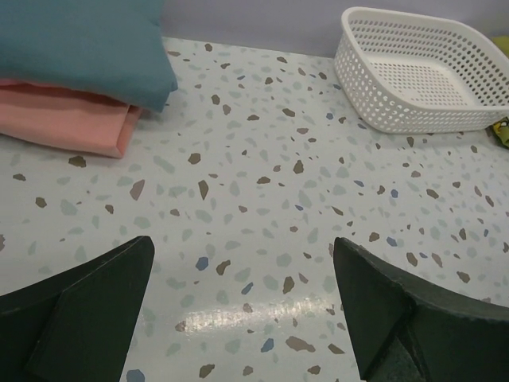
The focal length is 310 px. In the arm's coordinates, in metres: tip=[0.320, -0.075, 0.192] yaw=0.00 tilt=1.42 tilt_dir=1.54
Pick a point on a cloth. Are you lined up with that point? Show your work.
Cloth: pixel (56, 117)
Spot straight below the gripper: (204, 319)
Gap right in the image ≈ -0.174 m
Gap up in the image ≈ 0.179 m
Image right, in the arm's axes = (cos(yaw), sin(yaw)) = (cos(0.00), sin(0.00)) = (1.000, 0.000)
Image up, in the arm's axes = (-sin(yaw), cos(yaw)) = (0.000, 1.000)
Move = gap right × image right + gap up × image up = -0.174 × (1.000, 0.000) + 0.179 × (0.000, 1.000) = (-0.174, 0.179) m
Target = tip + move = (0.320, -0.075) + (-0.174, 0.179) = (0.146, 0.104) m
Length of the move = √((-0.174)² + 0.179²) = 0.250 m
Lined up (within 0.02 m)? 0.250 ≥ 0.02, so no
